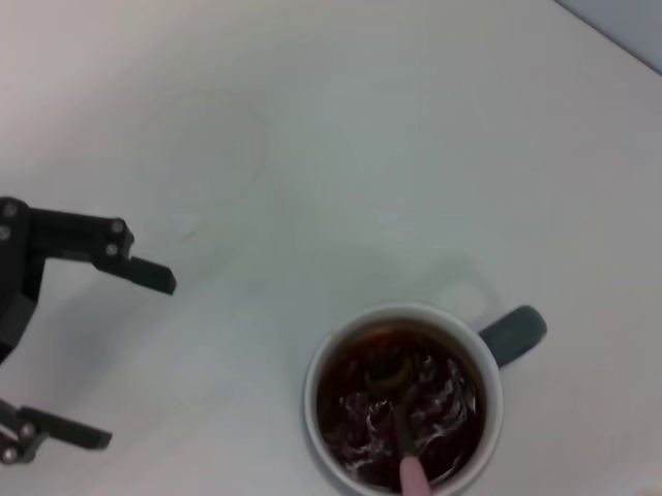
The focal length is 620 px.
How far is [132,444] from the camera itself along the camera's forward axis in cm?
33.1

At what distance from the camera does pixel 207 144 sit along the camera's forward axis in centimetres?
39.0

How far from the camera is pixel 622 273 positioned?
13.71 inches

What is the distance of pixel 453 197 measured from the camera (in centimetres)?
36.9

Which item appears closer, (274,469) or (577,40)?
(274,469)

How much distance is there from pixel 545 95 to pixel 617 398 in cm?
18.3

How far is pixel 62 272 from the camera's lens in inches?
14.45

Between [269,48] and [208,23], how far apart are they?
0.153 ft

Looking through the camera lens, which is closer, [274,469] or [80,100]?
[274,469]

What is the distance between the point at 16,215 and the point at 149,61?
0.204 meters

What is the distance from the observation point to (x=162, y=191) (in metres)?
0.381

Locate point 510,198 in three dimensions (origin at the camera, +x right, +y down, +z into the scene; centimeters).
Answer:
(10.1, -3.0, 36.6)

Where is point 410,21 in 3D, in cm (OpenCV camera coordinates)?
(4.7, -14.9, 41.1)

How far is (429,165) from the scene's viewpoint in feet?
1.235

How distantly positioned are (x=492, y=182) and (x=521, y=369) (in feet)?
0.361

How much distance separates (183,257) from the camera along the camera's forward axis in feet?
1.200
